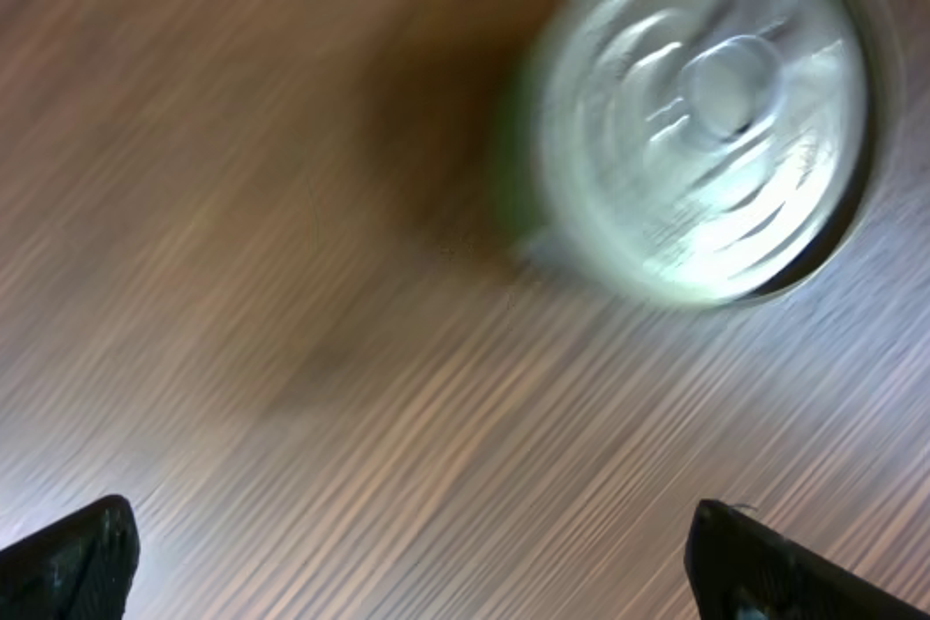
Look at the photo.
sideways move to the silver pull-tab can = 5.9 centimeters right
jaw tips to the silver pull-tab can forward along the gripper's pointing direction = 5.3 centimeters
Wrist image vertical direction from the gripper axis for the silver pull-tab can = Up
